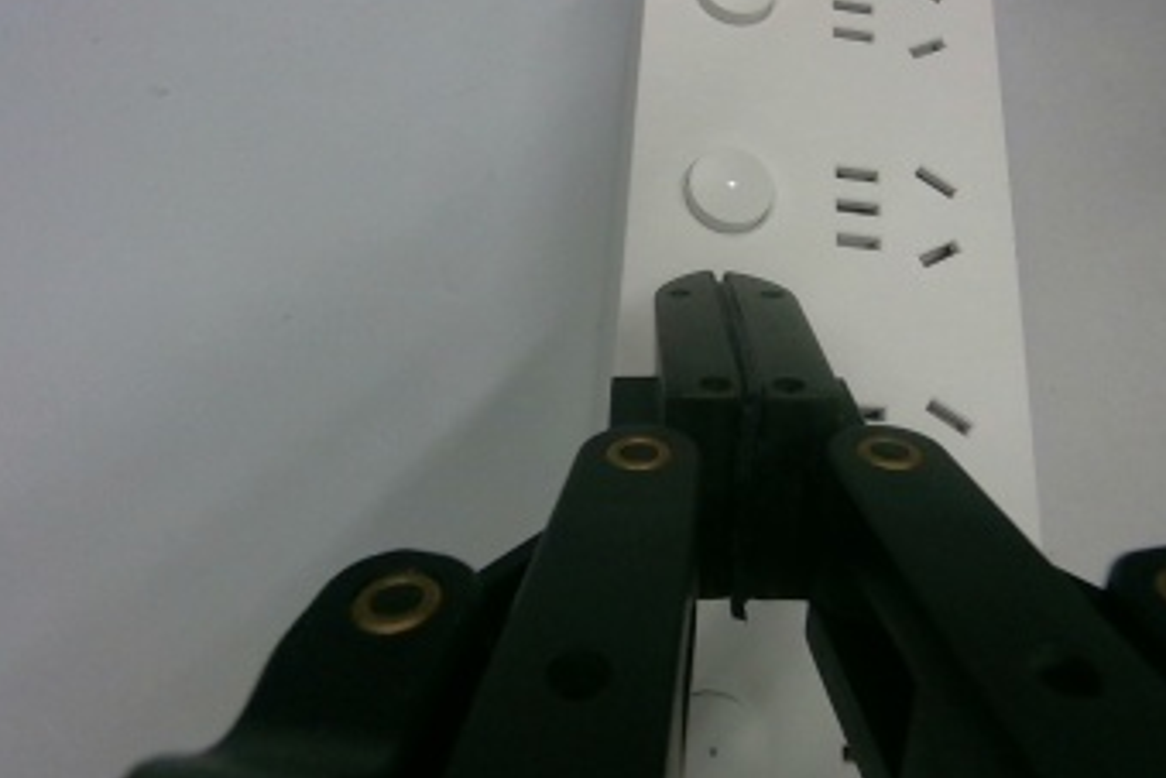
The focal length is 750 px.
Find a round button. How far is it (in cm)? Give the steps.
Position in the image: (728, 179)
Edge pixels: (687, 191), (773, 191)
Apparent size = 773 - 687 = 86 px
Actual size ≈ 1.5 cm
Distance from the camera = focal length · actual size / apparent size = 750 · 1.5 / 86 = 13.1 cm
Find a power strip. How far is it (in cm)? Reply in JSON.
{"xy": [817, 162], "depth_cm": 13.0}
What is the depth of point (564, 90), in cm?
16.2
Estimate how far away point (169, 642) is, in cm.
12.3
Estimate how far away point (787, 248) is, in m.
0.125
